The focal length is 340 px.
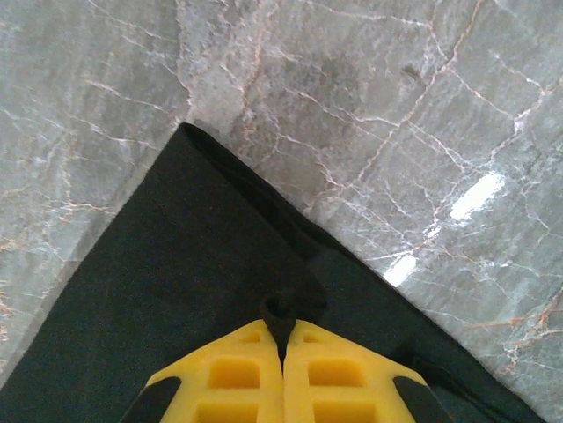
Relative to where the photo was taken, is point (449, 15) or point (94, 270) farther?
point (94, 270)

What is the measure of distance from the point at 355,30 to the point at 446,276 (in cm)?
9.3

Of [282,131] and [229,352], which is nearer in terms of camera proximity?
[229,352]

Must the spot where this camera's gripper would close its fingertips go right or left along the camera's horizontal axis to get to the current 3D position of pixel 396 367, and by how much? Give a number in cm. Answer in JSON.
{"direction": "right", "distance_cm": 2.1}

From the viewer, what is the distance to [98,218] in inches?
5.18

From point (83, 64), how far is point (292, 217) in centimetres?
8.8

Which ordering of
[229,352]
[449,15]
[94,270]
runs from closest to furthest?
[229,352] < [449,15] < [94,270]

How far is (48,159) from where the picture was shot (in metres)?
0.126

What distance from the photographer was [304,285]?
125 mm

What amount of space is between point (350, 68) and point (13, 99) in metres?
0.117

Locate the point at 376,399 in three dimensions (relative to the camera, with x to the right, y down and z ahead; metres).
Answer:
(0.015, 0.032, 0.057)

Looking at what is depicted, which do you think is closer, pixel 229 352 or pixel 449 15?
pixel 229 352

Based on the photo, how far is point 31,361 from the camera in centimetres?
14.6

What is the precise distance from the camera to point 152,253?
0.128 metres

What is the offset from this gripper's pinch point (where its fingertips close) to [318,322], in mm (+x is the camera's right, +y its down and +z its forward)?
(12, 7, 33)

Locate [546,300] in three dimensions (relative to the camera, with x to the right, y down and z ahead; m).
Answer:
(0.100, 0.035, 0.130)

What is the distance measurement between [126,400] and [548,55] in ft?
0.653

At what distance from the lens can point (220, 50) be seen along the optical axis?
0.110 meters

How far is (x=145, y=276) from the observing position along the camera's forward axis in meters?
0.130

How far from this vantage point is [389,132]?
0.114 m

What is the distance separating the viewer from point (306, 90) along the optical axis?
0.368 ft

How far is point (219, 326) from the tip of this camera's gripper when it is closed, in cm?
4.6

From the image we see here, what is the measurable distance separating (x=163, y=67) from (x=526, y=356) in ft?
0.578

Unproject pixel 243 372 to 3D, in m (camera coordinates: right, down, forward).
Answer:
(-0.009, 0.034, 0.071)

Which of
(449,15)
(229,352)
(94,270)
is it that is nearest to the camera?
(229,352)

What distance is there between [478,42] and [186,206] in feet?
0.358

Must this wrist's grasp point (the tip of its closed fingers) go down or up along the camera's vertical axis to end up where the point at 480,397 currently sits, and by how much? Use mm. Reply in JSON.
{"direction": "down", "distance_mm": 40}
